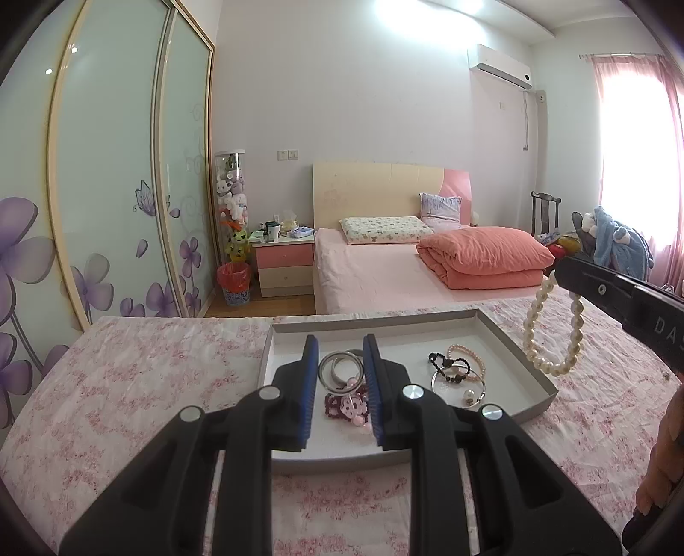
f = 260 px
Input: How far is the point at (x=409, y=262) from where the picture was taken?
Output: 150.7 cm.
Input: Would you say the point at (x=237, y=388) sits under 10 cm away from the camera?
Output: No.
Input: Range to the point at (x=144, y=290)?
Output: 104.4 cm.
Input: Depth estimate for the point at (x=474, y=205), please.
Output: 234.0 cm.
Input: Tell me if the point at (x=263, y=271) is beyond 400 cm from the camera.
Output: No.
